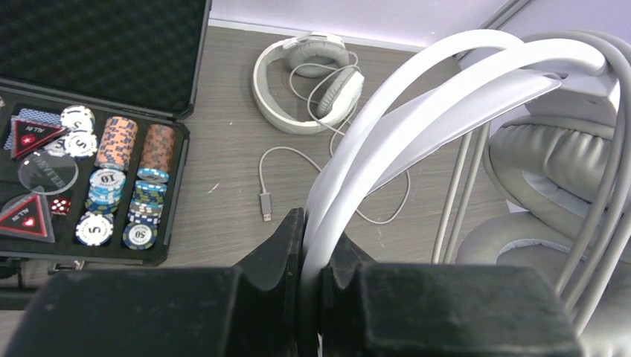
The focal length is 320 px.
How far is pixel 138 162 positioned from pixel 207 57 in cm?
25.8

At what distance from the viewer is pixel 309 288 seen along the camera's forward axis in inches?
3.58

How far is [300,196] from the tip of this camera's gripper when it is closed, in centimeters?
42.5

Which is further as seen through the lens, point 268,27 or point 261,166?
point 268,27

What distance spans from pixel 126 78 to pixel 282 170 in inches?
10.88

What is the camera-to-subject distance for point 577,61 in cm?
10.3

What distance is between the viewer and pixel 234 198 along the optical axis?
52.9cm

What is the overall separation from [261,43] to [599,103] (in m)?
0.621

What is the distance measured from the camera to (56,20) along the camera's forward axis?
41.8cm

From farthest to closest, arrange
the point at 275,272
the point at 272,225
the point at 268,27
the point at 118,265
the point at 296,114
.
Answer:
the point at 268,27 > the point at 296,114 > the point at 272,225 > the point at 118,265 > the point at 275,272

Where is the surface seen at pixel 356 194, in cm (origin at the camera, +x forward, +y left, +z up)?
(8.7, -1.1, -0.4)

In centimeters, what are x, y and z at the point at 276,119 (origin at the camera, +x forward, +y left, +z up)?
(56.1, 6.8, 10.7)

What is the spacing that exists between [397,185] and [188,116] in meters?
0.418

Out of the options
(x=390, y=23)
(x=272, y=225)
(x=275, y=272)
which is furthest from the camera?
(x=390, y=23)

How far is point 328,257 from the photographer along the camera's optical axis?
3.57 inches

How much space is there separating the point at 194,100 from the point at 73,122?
0.160m

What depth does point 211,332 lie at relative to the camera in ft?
0.108

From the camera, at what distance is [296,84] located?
648 mm

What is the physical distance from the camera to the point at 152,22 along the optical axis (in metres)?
0.445

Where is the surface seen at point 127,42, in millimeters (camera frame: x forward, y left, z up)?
(446, 263, 194)

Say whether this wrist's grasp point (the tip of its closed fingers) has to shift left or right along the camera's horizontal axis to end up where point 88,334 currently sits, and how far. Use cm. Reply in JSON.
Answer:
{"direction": "left", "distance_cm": 1.9}

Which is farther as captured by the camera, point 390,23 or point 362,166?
point 390,23

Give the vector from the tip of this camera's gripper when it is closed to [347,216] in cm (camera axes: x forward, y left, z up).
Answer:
(-6.0, -1.1, 0.8)

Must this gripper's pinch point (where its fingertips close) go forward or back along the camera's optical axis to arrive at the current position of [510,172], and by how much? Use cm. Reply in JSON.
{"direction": "forward", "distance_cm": 3.9}

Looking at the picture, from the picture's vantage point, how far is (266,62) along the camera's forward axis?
1.985 feet

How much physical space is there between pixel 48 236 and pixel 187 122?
0.830 feet
